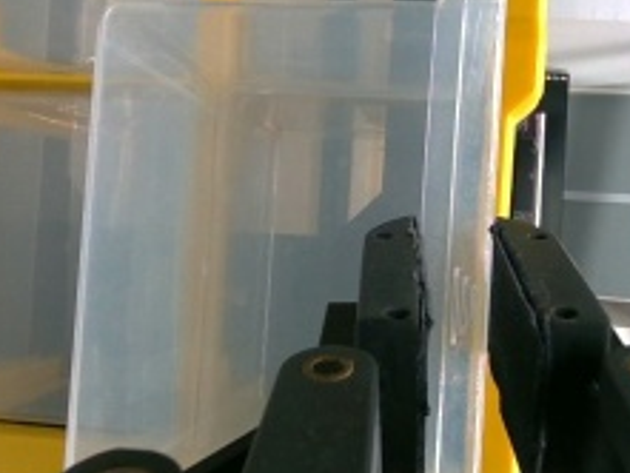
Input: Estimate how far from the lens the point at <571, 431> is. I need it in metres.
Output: 0.074 metres.
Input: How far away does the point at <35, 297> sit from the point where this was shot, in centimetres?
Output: 22.7 centimetres.
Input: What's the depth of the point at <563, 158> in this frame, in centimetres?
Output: 178.2 centimetres.
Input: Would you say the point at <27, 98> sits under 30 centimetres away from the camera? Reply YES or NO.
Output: YES.
